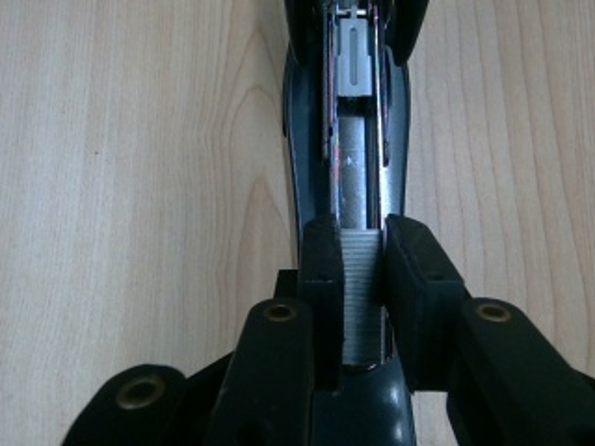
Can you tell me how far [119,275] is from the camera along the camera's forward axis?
0.564 feet

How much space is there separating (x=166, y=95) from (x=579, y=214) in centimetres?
18.8

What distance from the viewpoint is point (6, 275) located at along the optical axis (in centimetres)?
17.4

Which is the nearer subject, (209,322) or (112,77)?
(209,322)

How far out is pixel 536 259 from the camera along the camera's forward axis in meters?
0.162

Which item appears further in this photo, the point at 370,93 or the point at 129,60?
the point at 129,60

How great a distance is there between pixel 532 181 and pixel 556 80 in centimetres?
5.0

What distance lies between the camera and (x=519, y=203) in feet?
0.546

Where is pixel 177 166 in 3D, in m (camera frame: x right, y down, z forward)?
(-0.051, -0.024, 0.178)

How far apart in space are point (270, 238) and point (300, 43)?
0.077m

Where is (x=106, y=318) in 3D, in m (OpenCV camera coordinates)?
(-0.077, 0.039, 0.169)

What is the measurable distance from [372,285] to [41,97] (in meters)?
0.172

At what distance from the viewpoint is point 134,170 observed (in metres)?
0.179

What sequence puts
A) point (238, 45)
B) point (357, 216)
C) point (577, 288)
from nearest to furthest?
point (357, 216) → point (577, 288) → point (238, 45)

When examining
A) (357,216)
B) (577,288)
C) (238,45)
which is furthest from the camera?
(238,45)

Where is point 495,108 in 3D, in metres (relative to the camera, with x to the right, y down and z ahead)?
(0.088, -0.051, 0.174)

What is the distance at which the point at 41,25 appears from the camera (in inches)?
7.60

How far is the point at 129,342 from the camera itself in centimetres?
16.7

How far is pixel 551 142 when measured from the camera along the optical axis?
0.557 ft

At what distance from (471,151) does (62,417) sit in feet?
0.654

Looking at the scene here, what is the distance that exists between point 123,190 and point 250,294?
0.231 ft

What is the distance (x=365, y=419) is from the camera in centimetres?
12.8

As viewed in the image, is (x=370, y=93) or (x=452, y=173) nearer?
(x=370, y=93)
